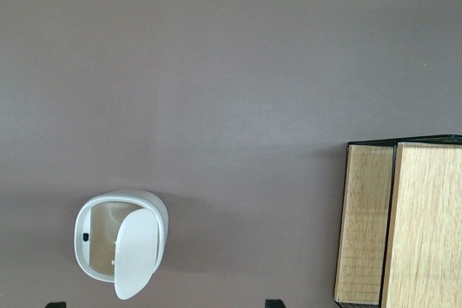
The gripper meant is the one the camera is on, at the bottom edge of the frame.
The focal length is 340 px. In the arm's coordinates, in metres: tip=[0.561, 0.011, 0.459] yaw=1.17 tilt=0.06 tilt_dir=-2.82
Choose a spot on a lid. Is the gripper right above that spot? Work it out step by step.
Lid: pixel (137, 235)
Going straight down, the gripper lands at: (197, 191)
Gap right in the image: about -0.082 m
Gap up in the image: about -0.047 m
Image right, in the arm's axes = (cos(yaw), sin(yaw)) = (cos(1.17), sin(1.17)) = (0.390, 0.921)
Image up, in the arm's axes = (-sin(yaw), cos(yaw)) = (-0.921, 0.390)
Move = gap right * image right + gap up * image up = -0.082 * (0.390, 0.921) + (-0.047) * (-0.921, 0.390) = (0.011, -0.094) m
Target = tip + move = (0.561, 0.011) + (0.011, -0.094) = (0.572, -0.083) m
Distance to move = sqrt(0.011^2 + (-0.094)^2) = 0.095 m
Lined up (within 0.02 m)? 0.095 >= 0.02, so no
